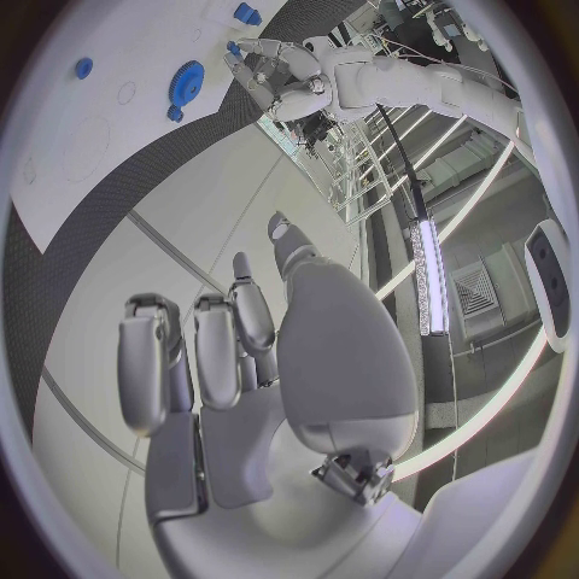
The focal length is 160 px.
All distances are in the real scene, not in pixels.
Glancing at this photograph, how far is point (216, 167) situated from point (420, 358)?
212.1 cm

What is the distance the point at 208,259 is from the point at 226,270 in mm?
109

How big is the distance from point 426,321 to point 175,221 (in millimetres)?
1135

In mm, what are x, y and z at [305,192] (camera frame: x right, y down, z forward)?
(142, -499, 973)

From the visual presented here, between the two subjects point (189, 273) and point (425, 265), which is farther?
point (189, 273)

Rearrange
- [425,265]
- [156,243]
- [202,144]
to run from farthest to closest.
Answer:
1. [156,243]
2. [425,265]
3. [202,144]

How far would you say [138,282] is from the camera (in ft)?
2.073

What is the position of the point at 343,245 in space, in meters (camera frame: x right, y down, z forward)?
(0.448, -0.263, 1.162)

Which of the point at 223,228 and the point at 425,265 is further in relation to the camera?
the point at 223,228

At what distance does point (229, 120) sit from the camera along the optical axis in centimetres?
35.7

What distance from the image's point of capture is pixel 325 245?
109.3 centimetres

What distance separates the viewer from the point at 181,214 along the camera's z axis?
2.304 feet

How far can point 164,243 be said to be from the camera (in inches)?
26.76

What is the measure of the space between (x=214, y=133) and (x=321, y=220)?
839mm

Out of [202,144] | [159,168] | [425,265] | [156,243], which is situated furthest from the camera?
[156,243]

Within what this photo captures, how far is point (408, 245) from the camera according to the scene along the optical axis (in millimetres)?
1809

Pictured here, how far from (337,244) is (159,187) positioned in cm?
115.3

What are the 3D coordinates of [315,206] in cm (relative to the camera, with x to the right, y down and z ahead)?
(21.0, -43.7, 101.5)

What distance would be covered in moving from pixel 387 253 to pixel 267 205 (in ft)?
6.049

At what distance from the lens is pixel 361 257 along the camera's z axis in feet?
6.484

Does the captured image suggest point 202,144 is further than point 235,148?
No

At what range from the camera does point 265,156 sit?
83.6 cm

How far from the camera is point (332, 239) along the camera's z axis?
1111 mm
